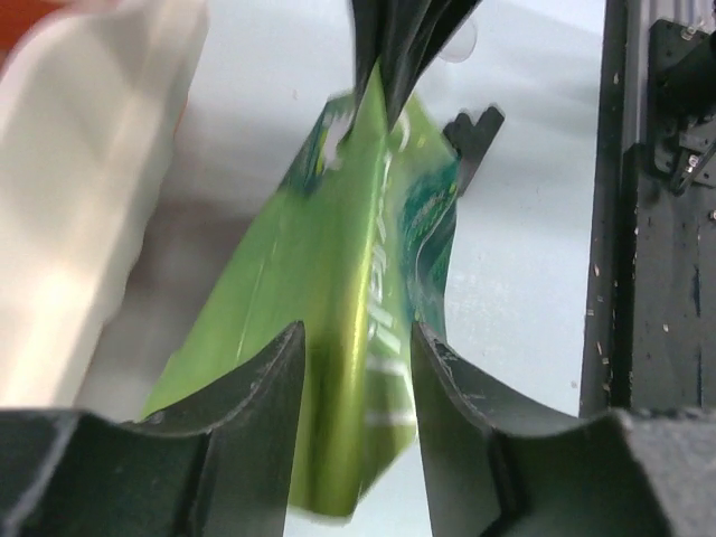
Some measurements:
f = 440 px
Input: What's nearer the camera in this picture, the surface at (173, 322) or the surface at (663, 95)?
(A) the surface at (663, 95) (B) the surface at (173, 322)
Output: (B) the surface at (173, 322)
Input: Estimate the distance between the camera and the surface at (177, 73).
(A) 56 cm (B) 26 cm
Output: (B) 26 cm
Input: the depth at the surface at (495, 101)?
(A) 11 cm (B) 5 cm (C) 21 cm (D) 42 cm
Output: (D) 42 cm
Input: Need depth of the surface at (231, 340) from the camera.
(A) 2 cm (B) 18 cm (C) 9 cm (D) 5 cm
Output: (B) 18 cm
